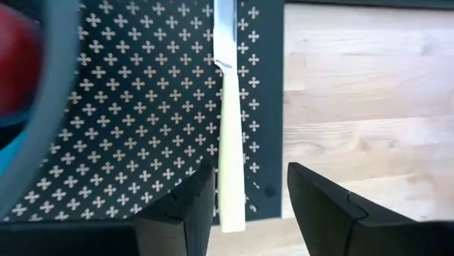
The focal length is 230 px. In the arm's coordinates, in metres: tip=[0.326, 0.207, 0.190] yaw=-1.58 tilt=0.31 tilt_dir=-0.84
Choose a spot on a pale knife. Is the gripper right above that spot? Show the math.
Pale knife: at (228, 128)
Where the gripper would land: (226, 147)
Offset right in the picture ≈ 0.002 m
Offset up in the picture ≈ 0.013 m
Picture right, in the arm's axes = (cos(yaw), sin(yaw)) = (cos(-1.58), sin(-1.58)) = (-0.009, -1.000)
Picture up, in the arm's axes = (-sin(yaw), cos(yaw)) = (1.000, -0.009)
Move = offset right × picture right + offset up × picture up = 0.002 × (-0.009, -1.000) + 0.013 × (1.000, -0.009) = (0.013, -0.002) m
Goal = tip + move = (0.326, 0.207) + (0.013, -0.002) = (0.339, 0.205) m
Distance to move = √(0.013² + (-0.002)²) = 0.013 m
Lined up (within 0.02 m)? 0.013 < 0.02, so yes
